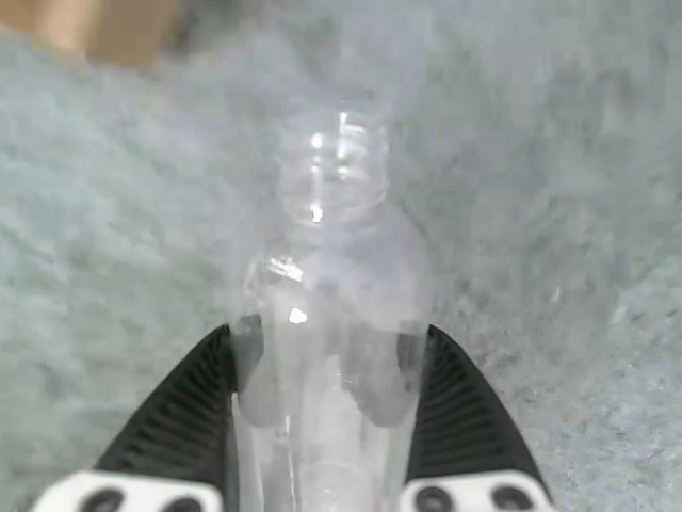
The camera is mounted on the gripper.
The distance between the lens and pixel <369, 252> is 14.7 cm.
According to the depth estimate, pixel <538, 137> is 15.2 cm from the camera.
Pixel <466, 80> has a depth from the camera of 14.6 cm.
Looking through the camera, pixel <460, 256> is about 16.5 cm away.
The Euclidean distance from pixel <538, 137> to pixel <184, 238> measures 11.9 cm.
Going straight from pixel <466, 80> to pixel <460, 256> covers 5.7 cm.
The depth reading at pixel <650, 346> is 18.0 cm.
